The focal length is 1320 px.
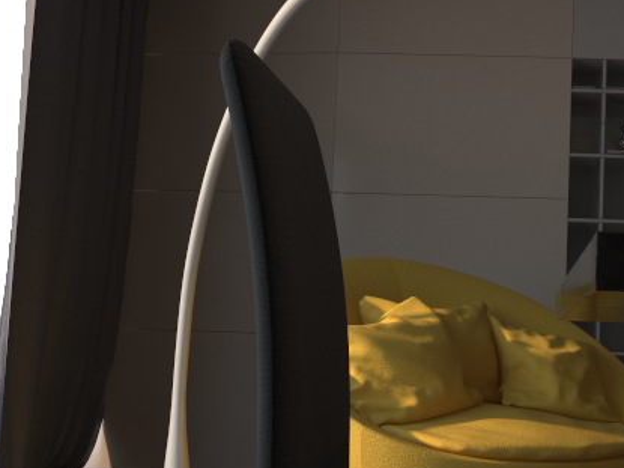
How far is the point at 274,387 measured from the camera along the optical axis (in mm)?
1213

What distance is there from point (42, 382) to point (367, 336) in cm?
181

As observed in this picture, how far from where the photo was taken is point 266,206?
1234mm

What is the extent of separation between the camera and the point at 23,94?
485 cm

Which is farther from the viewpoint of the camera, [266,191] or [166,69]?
[166,69]

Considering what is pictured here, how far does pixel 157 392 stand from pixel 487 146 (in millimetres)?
2035

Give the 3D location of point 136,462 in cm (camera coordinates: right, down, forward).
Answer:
(-85, 112, 671)

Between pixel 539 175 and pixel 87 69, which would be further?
pixel 539 175

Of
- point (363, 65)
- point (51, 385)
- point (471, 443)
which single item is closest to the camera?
point (471, 443)

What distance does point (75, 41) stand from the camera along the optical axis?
18.1ft

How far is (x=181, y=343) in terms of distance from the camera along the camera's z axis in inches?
185

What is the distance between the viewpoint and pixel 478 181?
6.41 metres

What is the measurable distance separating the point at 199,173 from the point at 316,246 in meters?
5.41

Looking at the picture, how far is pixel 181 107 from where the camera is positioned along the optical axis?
6.81 m

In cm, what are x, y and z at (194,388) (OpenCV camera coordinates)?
(-57, 76, 665)

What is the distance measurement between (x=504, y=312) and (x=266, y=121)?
13.3 ft

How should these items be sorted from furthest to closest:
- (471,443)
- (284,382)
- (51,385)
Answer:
(51,385) → (471,443) → (284,382)

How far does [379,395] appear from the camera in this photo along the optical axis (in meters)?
4.31

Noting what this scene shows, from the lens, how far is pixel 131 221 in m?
6.84

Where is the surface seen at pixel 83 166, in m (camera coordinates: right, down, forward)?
(-0.94, -0.28, 5.70)

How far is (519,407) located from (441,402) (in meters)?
0.50

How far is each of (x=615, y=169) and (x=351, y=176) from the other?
1.37m

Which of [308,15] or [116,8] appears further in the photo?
[308,15]
